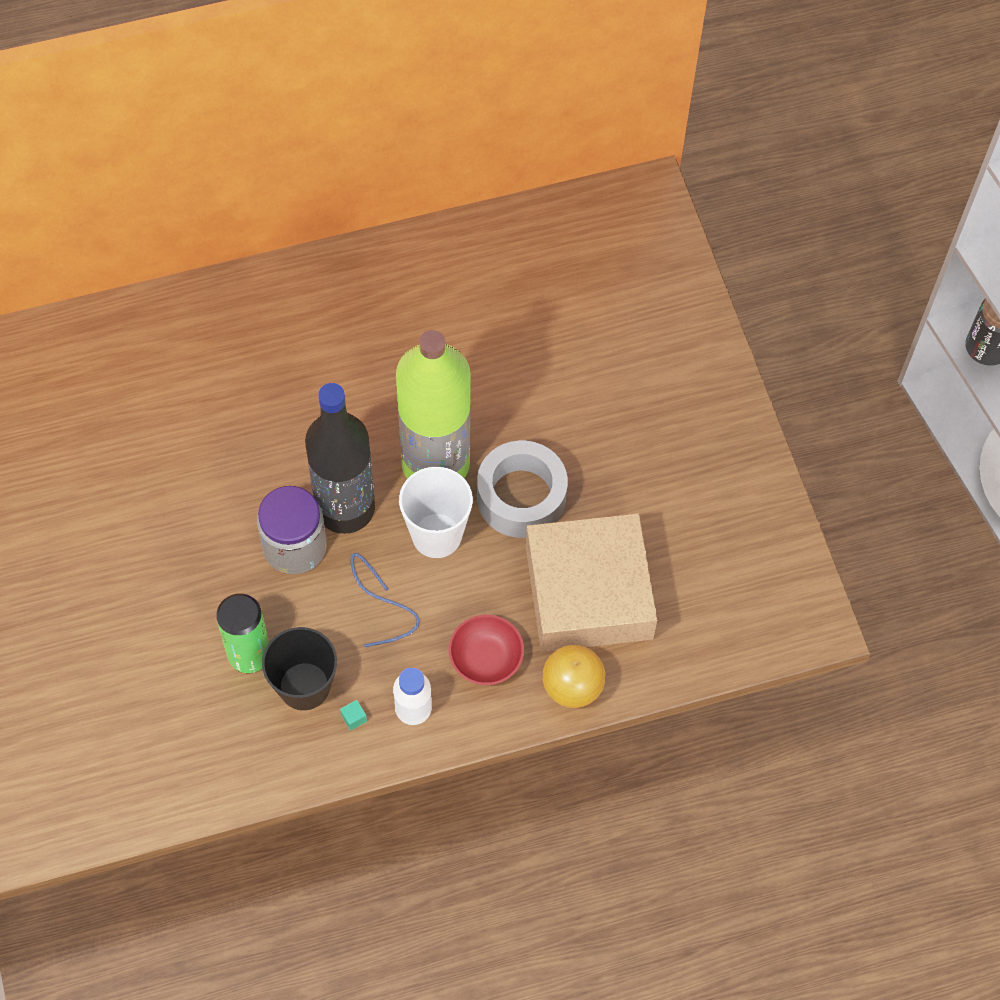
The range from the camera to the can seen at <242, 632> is 2.43 m.
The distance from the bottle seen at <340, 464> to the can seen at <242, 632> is 0.23 m.
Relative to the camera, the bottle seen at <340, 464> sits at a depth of 2.45 m.
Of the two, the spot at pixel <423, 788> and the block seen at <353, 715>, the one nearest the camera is the block seen at <353, 715>.
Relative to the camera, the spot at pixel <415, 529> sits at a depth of 2.52 m.
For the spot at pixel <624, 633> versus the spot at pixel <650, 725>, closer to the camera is the spot at pixel <624, 633>.
